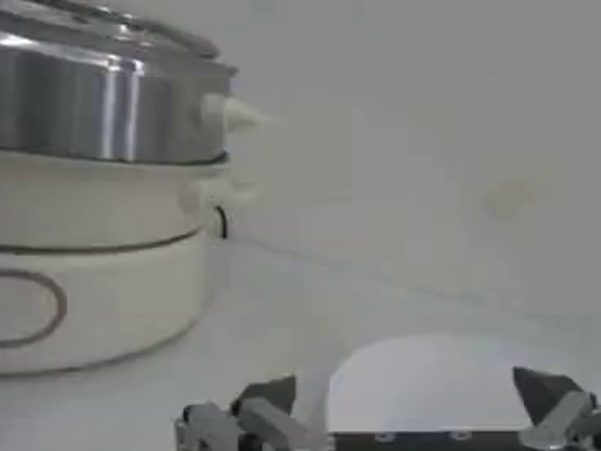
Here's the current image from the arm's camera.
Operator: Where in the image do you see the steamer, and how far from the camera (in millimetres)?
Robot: (20, 104), 343 millimetres
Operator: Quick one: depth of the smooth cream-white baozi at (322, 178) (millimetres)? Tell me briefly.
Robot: This image doesn't seem to have a smooth cream-white baozi in it.
